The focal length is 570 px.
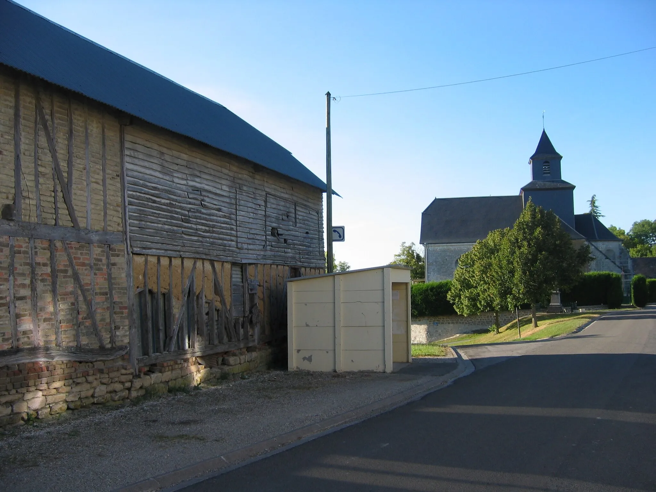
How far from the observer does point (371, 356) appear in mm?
12969

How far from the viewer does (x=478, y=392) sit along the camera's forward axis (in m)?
10.4

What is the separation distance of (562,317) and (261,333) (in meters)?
26.5

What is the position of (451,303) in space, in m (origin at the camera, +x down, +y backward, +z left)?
(4.26, -42.31, -9.12)

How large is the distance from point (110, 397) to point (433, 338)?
3539 cm

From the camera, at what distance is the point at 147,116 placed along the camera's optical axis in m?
10.4

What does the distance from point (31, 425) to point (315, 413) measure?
4.00 m

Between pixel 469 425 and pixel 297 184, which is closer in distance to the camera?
pixel 469 425

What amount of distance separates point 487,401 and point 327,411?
108 inches

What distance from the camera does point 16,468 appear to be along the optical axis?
5.96m

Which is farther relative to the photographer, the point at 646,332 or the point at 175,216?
the point at 646,332

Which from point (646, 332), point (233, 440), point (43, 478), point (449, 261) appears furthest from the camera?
point (449, 261)

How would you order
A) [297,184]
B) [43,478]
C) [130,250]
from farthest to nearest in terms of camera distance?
1. [297,184]
2. [130,250]
3. [43,478]

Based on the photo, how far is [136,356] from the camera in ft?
33.4

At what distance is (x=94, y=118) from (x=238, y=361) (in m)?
6.28

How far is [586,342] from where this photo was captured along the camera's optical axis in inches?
800

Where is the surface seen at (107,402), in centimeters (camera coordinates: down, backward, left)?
(260, -950, 366)

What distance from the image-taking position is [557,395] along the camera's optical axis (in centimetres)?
976

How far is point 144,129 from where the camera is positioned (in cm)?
1083

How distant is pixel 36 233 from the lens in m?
8.52

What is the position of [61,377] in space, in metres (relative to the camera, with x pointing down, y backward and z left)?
(2.01, -8.72, 4.06)

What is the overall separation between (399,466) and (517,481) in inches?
46.2

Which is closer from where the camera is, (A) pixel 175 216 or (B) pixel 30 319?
(B) pixel 30 319
